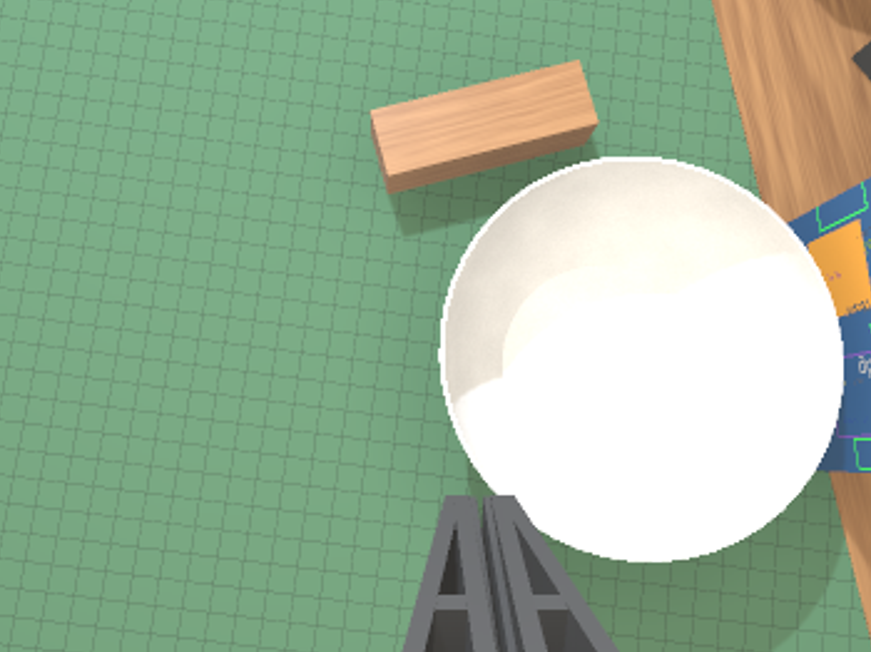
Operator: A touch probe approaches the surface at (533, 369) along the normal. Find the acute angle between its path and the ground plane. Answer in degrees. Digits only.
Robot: 90
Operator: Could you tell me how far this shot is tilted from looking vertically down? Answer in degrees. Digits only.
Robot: 9
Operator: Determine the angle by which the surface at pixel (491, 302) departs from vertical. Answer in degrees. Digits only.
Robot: 39
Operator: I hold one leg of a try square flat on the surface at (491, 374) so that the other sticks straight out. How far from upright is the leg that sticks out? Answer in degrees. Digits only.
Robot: 45
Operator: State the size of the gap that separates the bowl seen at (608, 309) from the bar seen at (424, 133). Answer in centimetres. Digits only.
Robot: 2.2
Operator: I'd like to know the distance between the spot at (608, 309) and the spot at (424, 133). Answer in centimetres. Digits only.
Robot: 8.1
